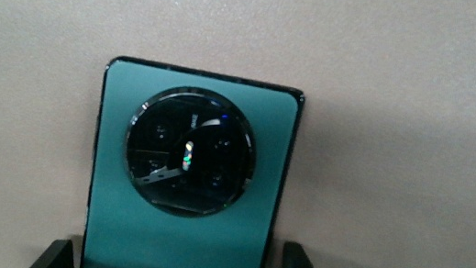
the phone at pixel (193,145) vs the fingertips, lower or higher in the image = higher
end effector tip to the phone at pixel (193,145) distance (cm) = 6.4
